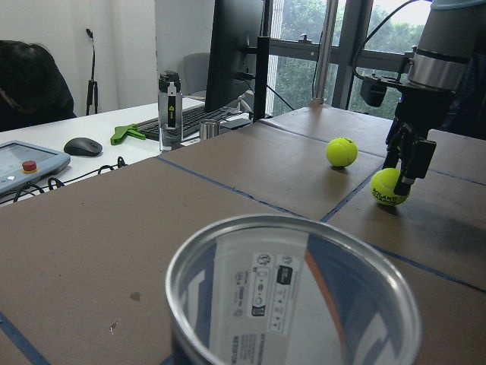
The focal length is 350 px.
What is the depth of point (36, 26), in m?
2.28
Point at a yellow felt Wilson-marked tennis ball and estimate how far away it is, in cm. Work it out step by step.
Pixel: (342, 151)
Edges: (326, 152), (357, 152)
Apparent size = 357 - 326 = 31 px
Real size ~ 6.5 cm
Depth = focal length * real size / apparent size = 350 * 6.5 / 31 = 73.4 cm
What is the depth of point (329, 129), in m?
1.05
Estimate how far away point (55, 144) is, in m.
1.06
